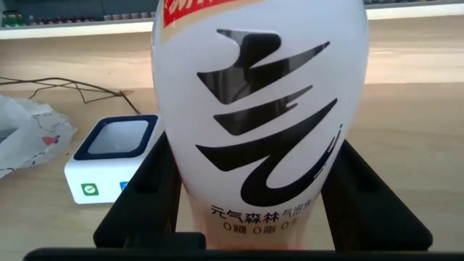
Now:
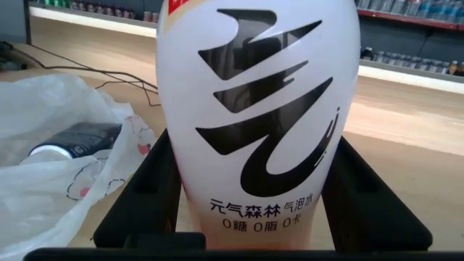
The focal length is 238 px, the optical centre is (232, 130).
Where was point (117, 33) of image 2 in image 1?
[40, 41]
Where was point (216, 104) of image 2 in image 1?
moved
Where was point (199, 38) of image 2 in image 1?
moved
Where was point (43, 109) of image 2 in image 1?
out of view
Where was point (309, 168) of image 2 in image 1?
on the gripper
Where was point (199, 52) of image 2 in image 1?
moved
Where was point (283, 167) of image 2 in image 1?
moved
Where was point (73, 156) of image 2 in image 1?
out of view
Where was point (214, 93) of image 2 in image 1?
moved
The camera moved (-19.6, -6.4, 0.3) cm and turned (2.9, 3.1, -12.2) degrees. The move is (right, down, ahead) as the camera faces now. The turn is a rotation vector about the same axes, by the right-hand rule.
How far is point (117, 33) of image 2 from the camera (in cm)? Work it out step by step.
Same point in image 1: (40, 41)
Lens distortion: small
Without the rotation = (40, 41) rotated by (-2.9, -3.1, 12.2) degrees = (45, 10)
Parallax in x = 45 - 117 = -72 px
Pixels from centre = 45 - 232 = -187 px
Depth = (focal length × move right - pixels from centre × move ahead) / parallax = (238 × (-19.6) - (-187) × 0.3) / (-72) = (-4664.8 - (-56.1)) / (-72) = -4608.7 / (-72) = 64.0 cm
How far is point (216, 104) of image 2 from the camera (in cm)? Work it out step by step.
Same point in image 1: it moved, so can't triangulate
Depth ≈ 6.6 cm
